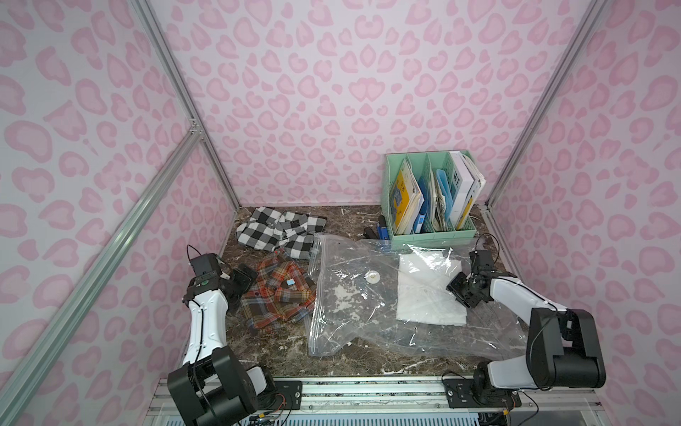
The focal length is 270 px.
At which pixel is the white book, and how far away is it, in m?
(461, 201), 1.011 m
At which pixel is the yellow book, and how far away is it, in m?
(407, 198), 0.956 m
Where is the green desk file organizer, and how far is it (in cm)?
(424, 196), 90.3 cm
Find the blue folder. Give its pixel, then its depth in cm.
(444, 187), 94.6 cm
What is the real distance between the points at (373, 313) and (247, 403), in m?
0.47
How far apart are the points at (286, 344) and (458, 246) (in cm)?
73.5
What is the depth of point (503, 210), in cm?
119.3
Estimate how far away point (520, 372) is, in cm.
53.9
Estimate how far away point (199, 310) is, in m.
0.52
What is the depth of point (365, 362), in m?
0.81
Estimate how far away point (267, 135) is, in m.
1.01
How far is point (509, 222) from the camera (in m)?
1.15
